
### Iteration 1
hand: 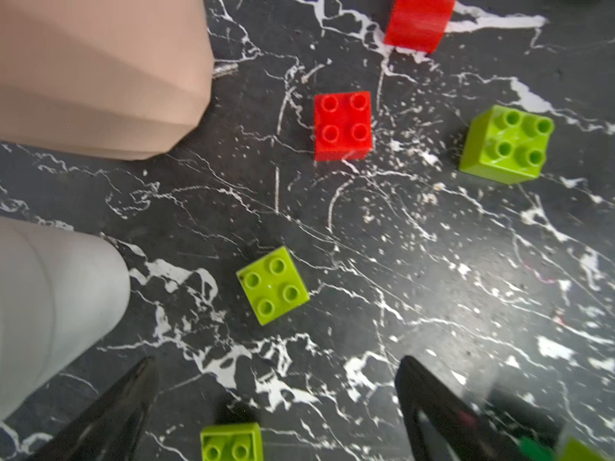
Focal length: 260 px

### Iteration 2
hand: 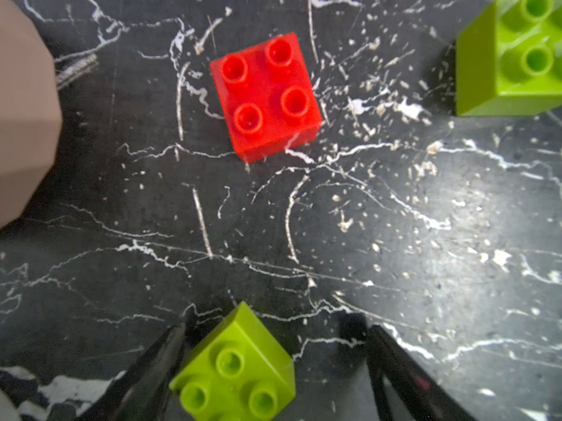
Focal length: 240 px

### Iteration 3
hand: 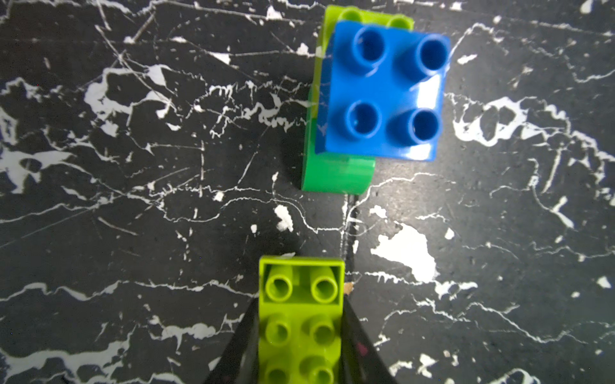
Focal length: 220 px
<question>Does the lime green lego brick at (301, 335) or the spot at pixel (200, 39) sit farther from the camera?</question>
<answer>The spot at pixel (200, 39)</answer>
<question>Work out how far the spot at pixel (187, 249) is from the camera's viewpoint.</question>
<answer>111 mm</answer>
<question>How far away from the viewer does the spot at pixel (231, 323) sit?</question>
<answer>116 mm</answer>
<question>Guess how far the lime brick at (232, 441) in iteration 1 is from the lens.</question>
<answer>144 mm</answer>
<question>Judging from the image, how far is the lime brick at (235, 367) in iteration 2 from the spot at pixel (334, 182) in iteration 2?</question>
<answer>73 mm</answer>
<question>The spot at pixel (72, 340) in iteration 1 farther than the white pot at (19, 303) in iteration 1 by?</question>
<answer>28 mm</answer>
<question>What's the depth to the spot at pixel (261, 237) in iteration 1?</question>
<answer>165 mm</answer>
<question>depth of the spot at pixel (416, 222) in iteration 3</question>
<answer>119 mm</answer>
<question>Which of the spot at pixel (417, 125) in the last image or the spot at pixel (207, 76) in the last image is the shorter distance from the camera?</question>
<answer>The spot at pixel (417, 125) in the last image</answer>
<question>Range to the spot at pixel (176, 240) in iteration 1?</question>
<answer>163 mm</answer>
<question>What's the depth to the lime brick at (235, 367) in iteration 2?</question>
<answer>79 mm</answer>
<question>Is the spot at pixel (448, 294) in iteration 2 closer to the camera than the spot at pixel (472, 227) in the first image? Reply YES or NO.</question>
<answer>YES</answer>
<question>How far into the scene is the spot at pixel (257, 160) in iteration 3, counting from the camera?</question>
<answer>109 mm</answer>
